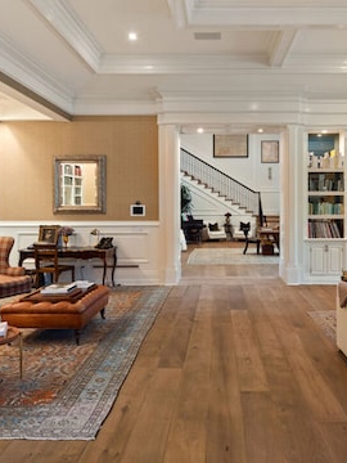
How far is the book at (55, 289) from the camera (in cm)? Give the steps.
Endpoints: (40, 291), (75, 287)
Actual size: about 36.8 cm
Size in pixels = sqrt((75 - 40)^2 + (291 - 287)^2) = 35 px
Focal length: about 450 px
Depth = focal length * actual size / size in pixels = 450 * 36.8 / 35 = 473.1 cm
